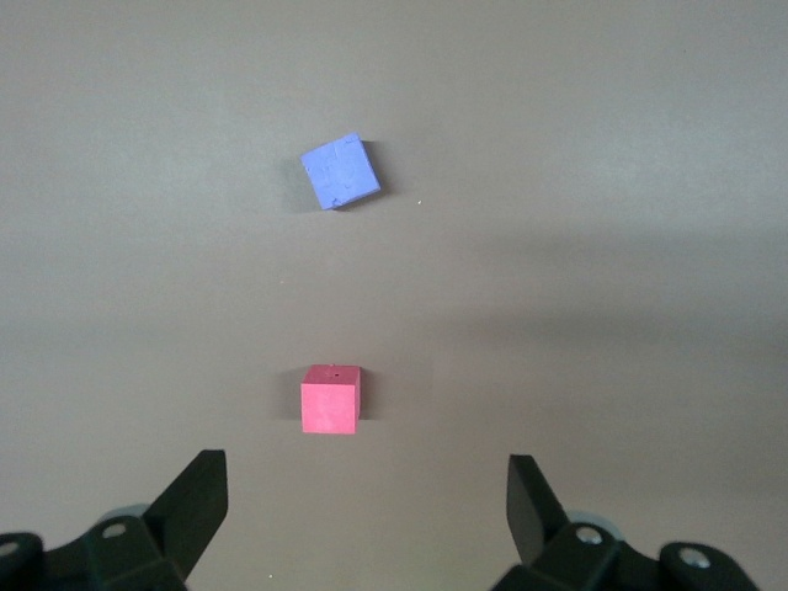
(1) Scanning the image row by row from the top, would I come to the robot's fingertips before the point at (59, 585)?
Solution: yes
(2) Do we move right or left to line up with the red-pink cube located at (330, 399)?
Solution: left
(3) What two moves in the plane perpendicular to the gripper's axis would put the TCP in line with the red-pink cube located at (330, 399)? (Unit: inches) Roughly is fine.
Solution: 3 in left, 3 in down
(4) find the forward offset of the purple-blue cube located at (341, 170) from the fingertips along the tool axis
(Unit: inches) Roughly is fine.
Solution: 13 in
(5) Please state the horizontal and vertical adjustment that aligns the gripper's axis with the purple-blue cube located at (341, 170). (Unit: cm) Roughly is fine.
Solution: 5 cm left, 16 cm up
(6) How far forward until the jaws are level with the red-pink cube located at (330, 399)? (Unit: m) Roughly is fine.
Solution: 0.35 m
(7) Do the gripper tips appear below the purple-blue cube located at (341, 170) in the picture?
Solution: yes
